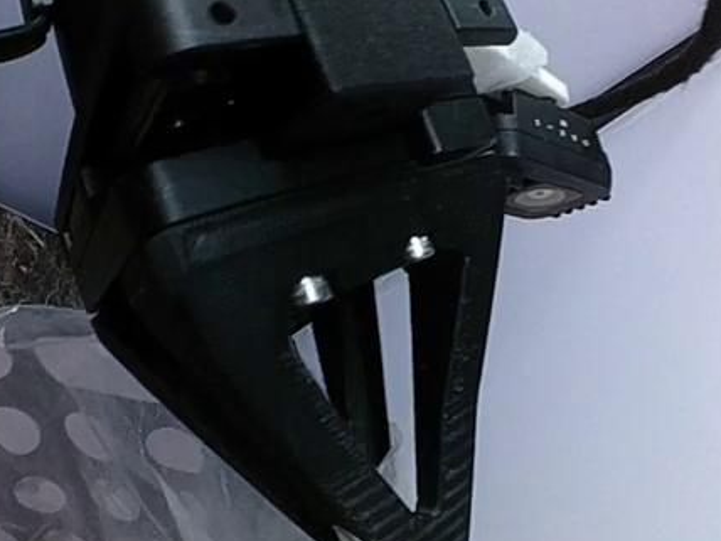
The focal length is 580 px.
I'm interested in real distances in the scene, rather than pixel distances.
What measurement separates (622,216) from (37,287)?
672mm

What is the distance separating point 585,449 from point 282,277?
63.2cm

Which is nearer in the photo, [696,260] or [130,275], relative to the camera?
[130,275]

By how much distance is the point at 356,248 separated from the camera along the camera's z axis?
0.09 meters

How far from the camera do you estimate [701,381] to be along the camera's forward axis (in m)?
0.57

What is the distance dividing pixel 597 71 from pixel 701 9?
0.19 metres

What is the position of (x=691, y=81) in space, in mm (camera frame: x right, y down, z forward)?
(465, -271, 695)

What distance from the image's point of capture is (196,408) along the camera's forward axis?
0.11 m

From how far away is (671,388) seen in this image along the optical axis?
0.58 meters

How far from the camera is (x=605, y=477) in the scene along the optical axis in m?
0.58

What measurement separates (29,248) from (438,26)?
20.47 inches

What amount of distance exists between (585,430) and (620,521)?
116mm

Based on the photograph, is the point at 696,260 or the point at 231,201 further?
the point at 696,260

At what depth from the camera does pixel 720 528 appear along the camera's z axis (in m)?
0.49

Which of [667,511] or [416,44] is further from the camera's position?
[667,511]

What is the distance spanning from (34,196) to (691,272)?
75.1 centimetres

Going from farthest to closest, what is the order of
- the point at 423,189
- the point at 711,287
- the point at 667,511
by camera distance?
the point at 711,287
the point at 667,511
the point at 423,189

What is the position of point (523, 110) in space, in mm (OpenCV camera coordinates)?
(40, -39, 134)

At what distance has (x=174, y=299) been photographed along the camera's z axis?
69 millimetres

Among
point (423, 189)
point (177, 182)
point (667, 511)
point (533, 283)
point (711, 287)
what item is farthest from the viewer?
point (533, 283)

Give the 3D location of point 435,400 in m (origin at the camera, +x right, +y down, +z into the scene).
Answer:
(0.014, 0.024, 0.104)

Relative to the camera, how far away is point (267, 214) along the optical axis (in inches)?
2.99

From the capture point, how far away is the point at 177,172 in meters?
0.07
